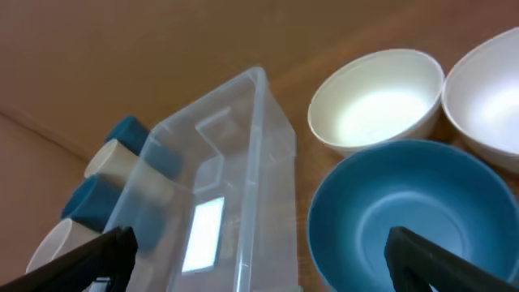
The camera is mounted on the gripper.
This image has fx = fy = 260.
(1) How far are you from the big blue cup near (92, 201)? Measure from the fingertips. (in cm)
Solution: 44.5 cm.
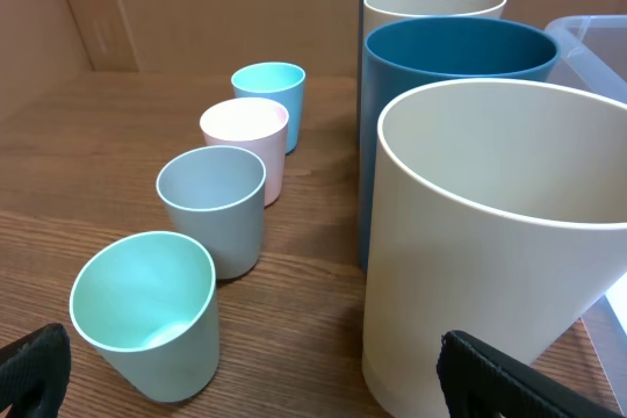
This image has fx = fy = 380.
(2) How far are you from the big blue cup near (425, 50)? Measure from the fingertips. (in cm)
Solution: 21.7 cm.
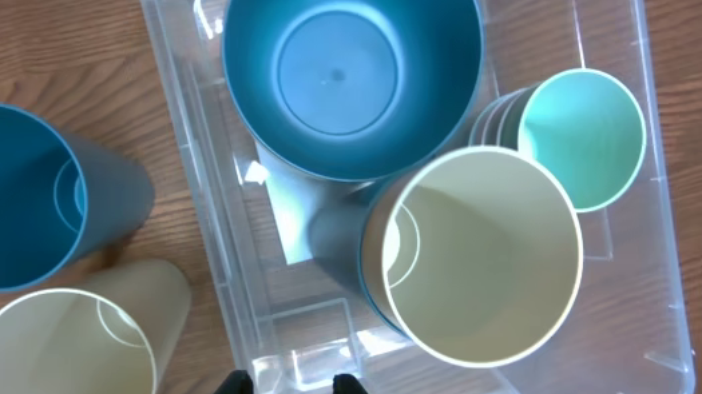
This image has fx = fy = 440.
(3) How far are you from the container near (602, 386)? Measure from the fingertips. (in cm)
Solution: 31.6 cm.
